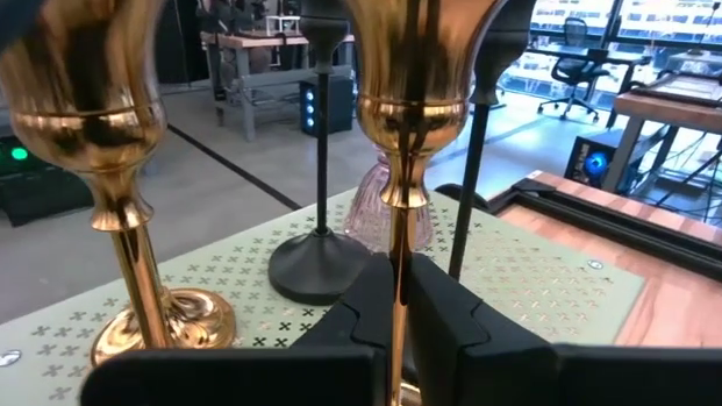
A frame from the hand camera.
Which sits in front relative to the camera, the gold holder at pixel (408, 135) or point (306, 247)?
gold holder at pixel (408, 135)
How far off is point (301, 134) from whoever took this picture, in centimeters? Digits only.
340.6
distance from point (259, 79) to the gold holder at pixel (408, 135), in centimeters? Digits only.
352.2
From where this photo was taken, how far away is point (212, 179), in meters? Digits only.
2.509
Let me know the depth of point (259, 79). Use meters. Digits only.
3.320
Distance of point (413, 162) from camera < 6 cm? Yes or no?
no
